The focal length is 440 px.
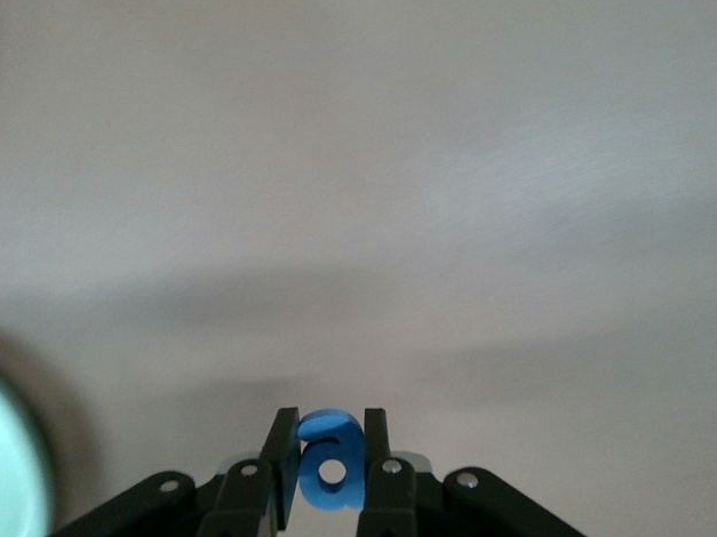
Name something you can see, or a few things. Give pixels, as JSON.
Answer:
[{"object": "blue letter", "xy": [331, 461]}]

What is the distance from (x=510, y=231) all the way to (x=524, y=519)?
170 millimetres

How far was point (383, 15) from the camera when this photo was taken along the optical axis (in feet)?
0.769

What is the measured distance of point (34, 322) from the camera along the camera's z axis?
248mm

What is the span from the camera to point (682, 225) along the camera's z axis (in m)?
0.237

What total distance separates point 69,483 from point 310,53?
0.915 feet

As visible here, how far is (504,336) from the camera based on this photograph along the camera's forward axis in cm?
24.2

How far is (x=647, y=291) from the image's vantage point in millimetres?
239

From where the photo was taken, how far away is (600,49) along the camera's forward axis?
0.764 ft

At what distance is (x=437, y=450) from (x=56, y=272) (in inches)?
9.28

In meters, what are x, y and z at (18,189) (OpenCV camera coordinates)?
(-0.188, -0.044, 0.244)

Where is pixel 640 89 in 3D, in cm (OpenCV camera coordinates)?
(15.1, -9.6, 23.4)

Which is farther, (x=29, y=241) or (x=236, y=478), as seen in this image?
(x=29, y=241)

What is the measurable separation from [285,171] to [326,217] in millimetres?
33

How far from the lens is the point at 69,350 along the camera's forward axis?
0.249 metres

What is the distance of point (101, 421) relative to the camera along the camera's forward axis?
0.250 meters

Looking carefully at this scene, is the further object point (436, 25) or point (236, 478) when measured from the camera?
point (436, 25)
